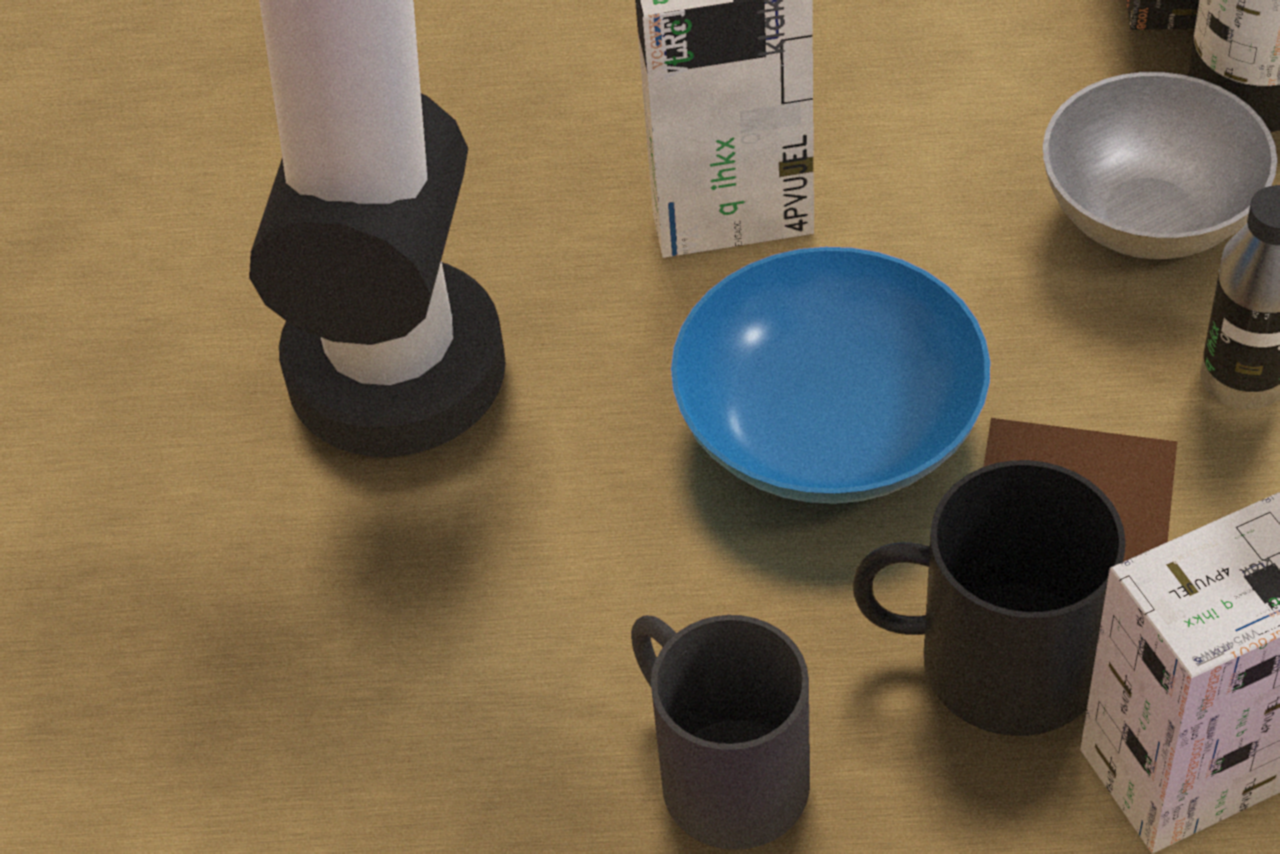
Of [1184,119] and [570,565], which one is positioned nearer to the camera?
[570,565]

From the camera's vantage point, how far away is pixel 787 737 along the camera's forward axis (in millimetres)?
1102

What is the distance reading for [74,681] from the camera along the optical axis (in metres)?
1.249

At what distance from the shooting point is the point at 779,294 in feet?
4.424

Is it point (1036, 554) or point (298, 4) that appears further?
point (1036, 554)

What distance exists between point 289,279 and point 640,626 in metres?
0.260

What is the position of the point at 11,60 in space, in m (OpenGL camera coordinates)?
(-0.406, 0.237, -1.546)

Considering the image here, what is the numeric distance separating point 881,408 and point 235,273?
394 millimetres

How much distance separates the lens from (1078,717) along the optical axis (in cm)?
119.8

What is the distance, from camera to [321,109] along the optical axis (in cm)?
114.8

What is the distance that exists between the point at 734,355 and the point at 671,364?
40 millimetres

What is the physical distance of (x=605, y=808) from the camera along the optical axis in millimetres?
1183

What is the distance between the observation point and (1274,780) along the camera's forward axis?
1151 mm

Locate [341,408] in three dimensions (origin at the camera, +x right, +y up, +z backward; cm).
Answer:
(-16.3, 1.0, -130.6)

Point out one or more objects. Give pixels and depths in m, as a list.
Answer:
- bowl [830, 373]: 1.339 m

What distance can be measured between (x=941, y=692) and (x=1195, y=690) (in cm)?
19.1

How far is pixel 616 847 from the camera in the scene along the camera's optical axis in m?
1.170

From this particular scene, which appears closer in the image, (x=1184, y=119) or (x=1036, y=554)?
(x=1036, y=554)
